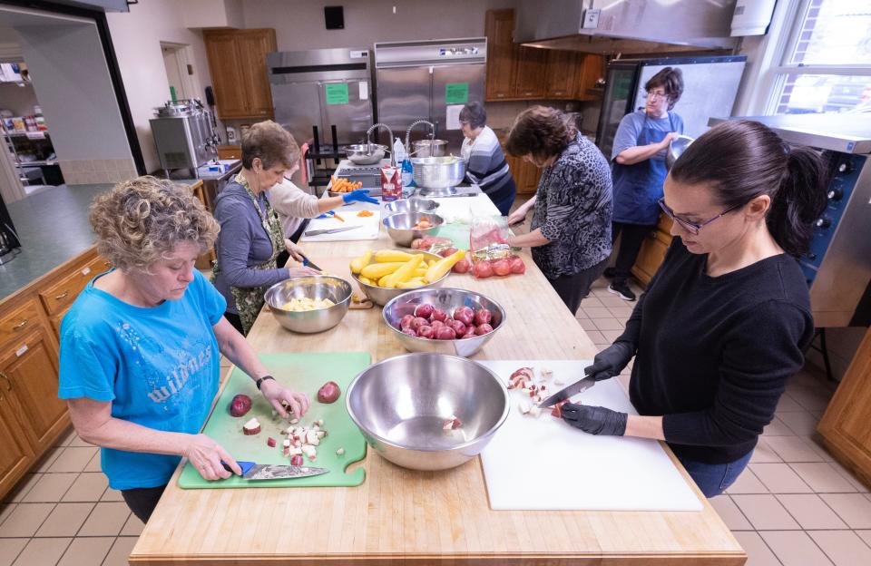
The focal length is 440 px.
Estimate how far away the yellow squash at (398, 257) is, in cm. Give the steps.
Edge pixels: (374, 255), (418, 255)
Actual span across the view ≈ 19.8 cm
Span in pixels = 418 - 374 = 44 px
Depth = focal length * actual span / span in pixels = 440 * 19.8 / 44 = 198.0 cm
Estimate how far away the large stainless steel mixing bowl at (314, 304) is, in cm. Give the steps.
Edge pixels: (265, 304), (353, 293)
Actual span across the view ≈ 34.5 cm
Span in pixels = sqrt((353 - 265)^2 + (304 - 293)^2) = 89 px
Depth = focal length * actual span / span in pixels = 440 * 34.5 / 89 = 170.6 cm
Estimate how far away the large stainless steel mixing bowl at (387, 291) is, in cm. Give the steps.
Edge pixels: (363, 293), (440, 259)
Actual span across the view ≈ 32.8 cm
Span in pixels = sqrt((440 - 363)^2 + (293 - 259)^2) = 84 px
Depth = focal length * actual span / span in pixels = 440 * 32.8 / 84 = 171.8 cm
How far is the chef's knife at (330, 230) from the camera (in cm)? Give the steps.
Edge pixels: (305, 233), (360, 227)
Actual span across the view ≈ 32.5 cm
Span in pixels = sqrt((360 - 305)^2 + (233 - 227)^2) = 55 px
Depth = focal length * actual span / span in pixels = 440 * 32.5 / 55 = 260.0 cm
